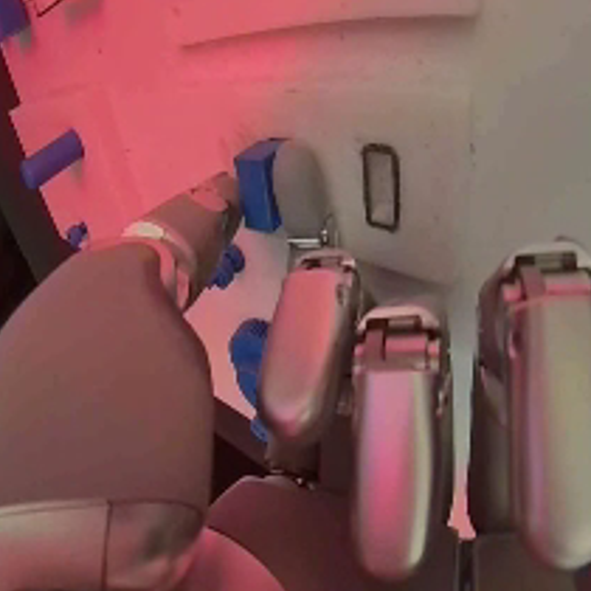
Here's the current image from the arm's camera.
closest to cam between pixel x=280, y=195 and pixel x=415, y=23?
I'd say pixel x=415, y=23.
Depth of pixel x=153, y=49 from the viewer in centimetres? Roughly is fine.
Around 14 cm.
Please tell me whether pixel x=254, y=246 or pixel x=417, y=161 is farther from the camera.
Pixel x=254, y=246 lies farther out.
